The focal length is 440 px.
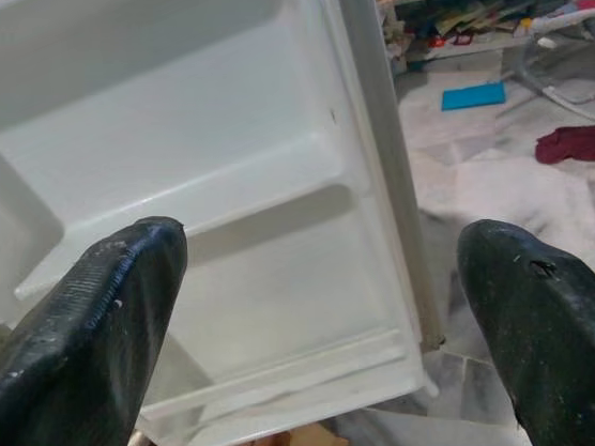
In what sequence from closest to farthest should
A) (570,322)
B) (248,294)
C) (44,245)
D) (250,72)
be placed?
(570,322), (250,72), (44,245), (248,294)

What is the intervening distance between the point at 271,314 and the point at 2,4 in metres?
0.40

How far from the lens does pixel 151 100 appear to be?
35.4 centimetres

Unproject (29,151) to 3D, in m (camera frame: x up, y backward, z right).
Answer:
(0.063, -0.373, -0.235)

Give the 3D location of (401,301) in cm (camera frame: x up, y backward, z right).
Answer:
(-8.1, -45.1, 10.7)

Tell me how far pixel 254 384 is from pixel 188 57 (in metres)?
0.41

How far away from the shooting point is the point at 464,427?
783 mm

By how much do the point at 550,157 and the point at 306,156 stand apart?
1.10 meters

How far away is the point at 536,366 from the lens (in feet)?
0.24

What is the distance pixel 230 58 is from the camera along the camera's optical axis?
337mm

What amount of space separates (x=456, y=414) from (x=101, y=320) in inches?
34.41

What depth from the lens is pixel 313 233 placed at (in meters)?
0.44

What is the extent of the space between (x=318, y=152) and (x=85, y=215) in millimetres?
236

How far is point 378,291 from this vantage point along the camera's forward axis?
18.92 inches

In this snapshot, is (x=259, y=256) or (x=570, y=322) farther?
(x=259, y=256)

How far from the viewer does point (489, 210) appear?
1.13 metres

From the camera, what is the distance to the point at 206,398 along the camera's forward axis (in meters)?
0.55

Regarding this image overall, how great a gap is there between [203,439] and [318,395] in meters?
0.16

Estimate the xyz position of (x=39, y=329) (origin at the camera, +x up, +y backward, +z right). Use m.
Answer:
(-0.014, -0.058, -0.035)

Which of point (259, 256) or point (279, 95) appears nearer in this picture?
point (279, 95)

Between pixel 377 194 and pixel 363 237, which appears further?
pixel 363 237

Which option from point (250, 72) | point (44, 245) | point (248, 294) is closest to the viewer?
point (250, 72)

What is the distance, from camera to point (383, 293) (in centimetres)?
46.9
